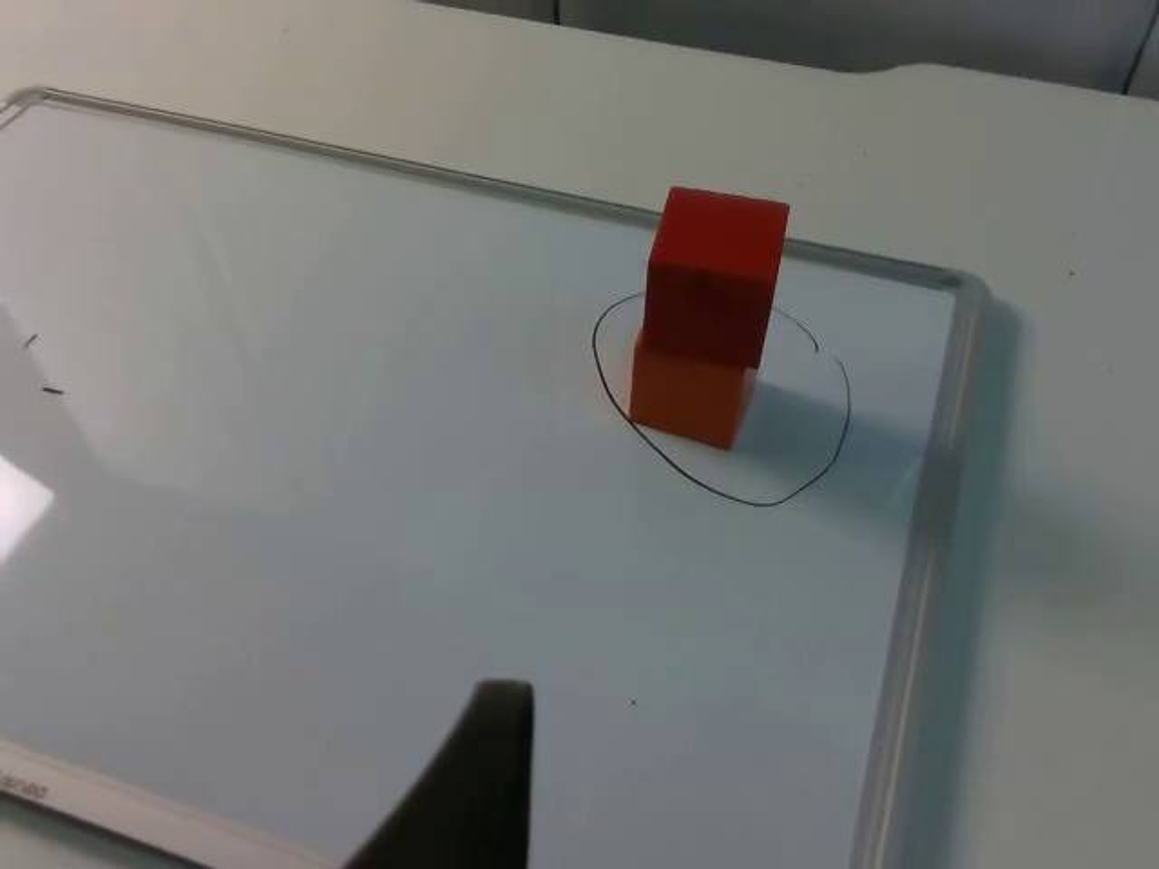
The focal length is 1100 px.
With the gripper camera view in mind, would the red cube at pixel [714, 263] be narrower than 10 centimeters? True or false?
True
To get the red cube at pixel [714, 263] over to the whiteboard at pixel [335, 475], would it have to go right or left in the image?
left
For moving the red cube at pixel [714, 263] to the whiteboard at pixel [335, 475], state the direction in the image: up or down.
down
